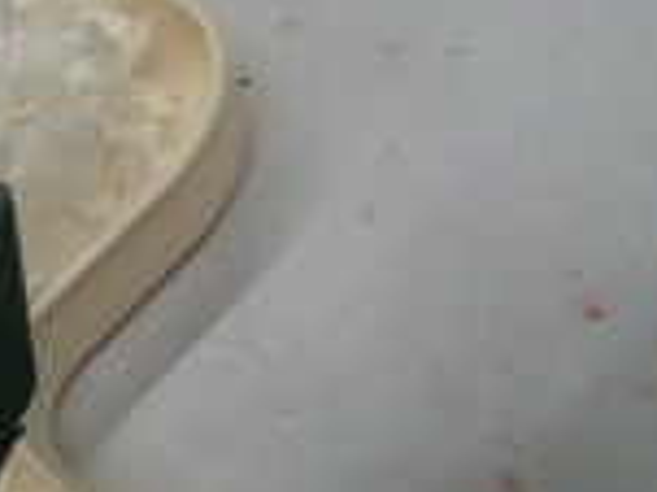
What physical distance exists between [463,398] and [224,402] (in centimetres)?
3.8

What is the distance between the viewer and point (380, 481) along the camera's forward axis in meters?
0.136

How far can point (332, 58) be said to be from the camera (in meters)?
0.185

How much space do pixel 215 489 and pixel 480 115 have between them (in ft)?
0.258

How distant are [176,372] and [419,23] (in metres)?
0.081

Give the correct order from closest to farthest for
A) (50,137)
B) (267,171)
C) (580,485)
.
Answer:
(580,485) → (50,137) → (267,171)

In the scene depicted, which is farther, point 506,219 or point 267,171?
point 267,171

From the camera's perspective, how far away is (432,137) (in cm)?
16.8

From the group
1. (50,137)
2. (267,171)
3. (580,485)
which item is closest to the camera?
(580,485)

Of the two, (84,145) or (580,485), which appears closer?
(580,485)

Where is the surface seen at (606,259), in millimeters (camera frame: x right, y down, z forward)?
(43, 2, 146)

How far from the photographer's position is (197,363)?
0.156 metres

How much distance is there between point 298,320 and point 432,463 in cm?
3.4

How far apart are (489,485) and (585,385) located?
20mm

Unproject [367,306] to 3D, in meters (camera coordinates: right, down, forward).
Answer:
(0.006, 0.010, 0.153)

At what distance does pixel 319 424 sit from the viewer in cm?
14.4

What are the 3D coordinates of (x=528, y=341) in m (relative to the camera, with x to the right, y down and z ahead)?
(0.030, 0.015, 0.142)

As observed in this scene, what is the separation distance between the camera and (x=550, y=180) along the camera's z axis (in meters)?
0.156

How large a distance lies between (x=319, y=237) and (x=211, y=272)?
0.066 feet

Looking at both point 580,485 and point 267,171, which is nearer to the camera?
point 580,485

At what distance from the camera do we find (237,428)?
0.482 feet

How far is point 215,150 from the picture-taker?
16.1 centimetres

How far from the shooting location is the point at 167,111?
0.177m
